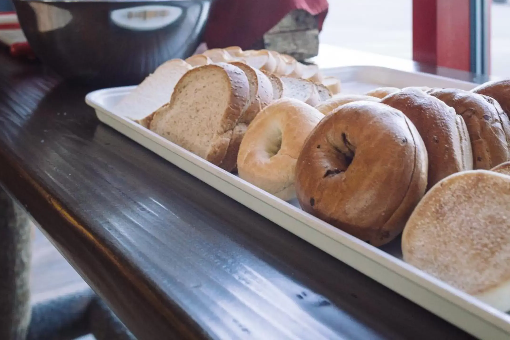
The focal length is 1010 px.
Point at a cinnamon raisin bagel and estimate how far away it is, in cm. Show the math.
Pixel: (363, 171)
Opposite edges: (359, 238), (366, 102)
Apparent size = √((366 - 359)² + (238 - 102)²) = 136 px
Real size ≈ 10.1 cm
Depth = focal length × real size / apparent size = 1010 × 10.1 / 136 = 75.0 cm
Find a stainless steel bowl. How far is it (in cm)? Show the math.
Pixel: (114, 33)
Opposite edges: (27, 39), (203, 28)
Apparent size = √((203 - 27)² + (39 - 28)²) = 176 px
Real size ≈ 21.7 cm
Depth = focal length × real size / apparent size = 1010 × 21.7 / 176 = 124.5 cm
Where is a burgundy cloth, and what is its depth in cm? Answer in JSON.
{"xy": [259, 8], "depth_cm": 140.0}
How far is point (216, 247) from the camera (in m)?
0.772
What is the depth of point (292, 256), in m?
0.758
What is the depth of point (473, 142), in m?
0.782
